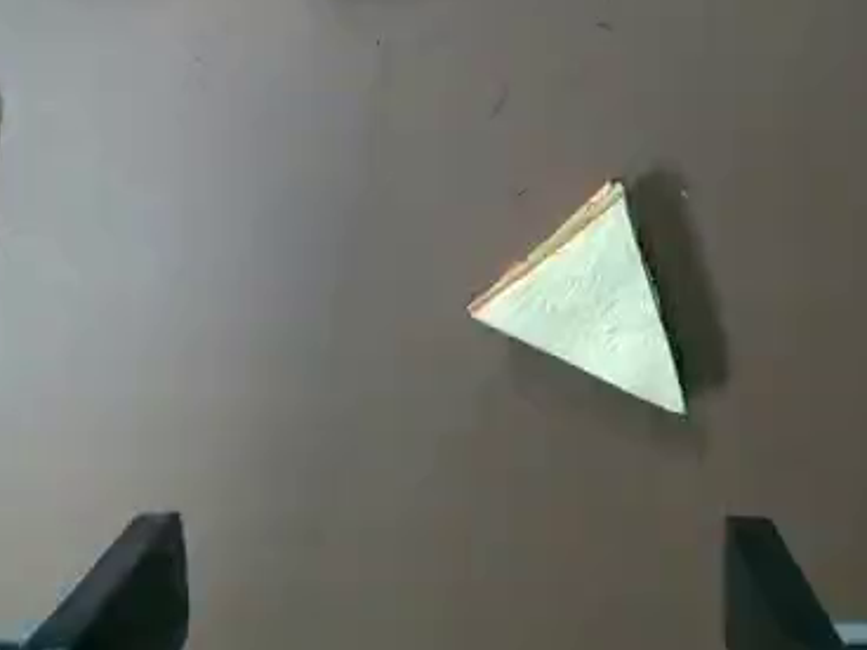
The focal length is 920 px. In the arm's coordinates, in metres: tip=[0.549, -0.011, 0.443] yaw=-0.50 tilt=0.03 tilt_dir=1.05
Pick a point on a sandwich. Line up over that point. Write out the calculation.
Sandwich: at (590, 309)
Where the gripper would land: (501, 233)
Error right in the picture ≈ 0.053 m
Error up in the picture ≈ -0.041 m
Picture right, in the arm's axes = (cos(yaw), sin(yaw)) = (cos(-0.50), sin(-0.50)) = (0.878, -0.479)
Picture up, in the arm's axes = (-sin(yaw), cos(yaw)) = (0.479, 0.878)
Move = error right · picture right + error up · picture up = 0.053 · (0.878, -0.479) + (-0.041) · (0.479, 0.878) = (0.027, -0.061) m
Target = tip + move = (0.549, -0.011) + (0.027, -0.061) = (0.576, -0.072) m
Distance to move = √(0.027² + (-0.061)²) = 0.067 m
Lined up to begin with (within 0.02 m)? 0.067 ≥ 0.02, so no
